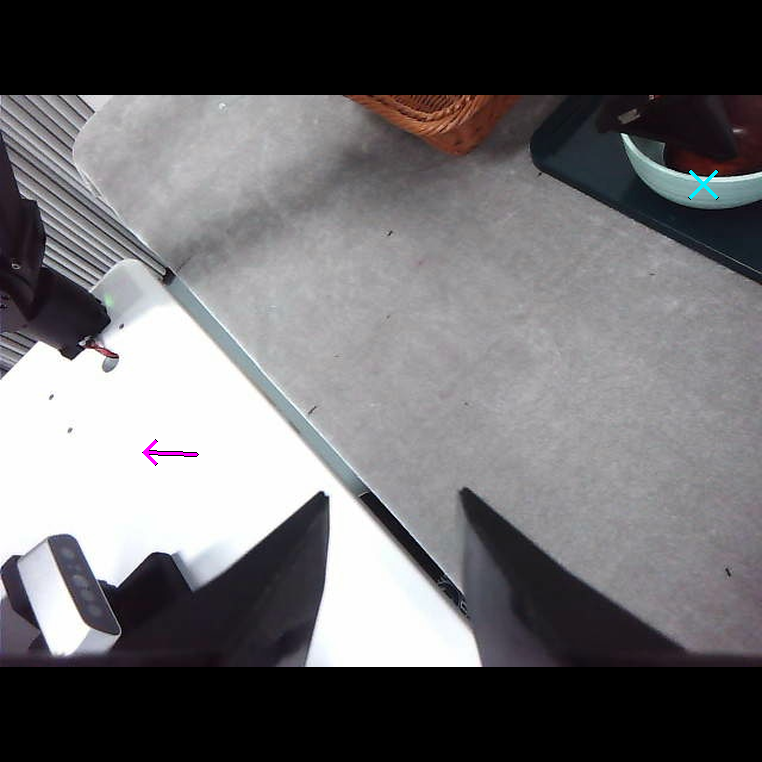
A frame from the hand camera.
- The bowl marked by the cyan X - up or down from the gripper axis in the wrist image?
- up
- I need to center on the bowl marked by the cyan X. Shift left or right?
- right
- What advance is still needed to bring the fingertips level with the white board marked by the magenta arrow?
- ~28.5 centimetres
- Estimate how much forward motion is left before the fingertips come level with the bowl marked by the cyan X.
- ~21.2 centimetres
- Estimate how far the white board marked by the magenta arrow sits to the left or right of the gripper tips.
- left: 20.1 centimetres
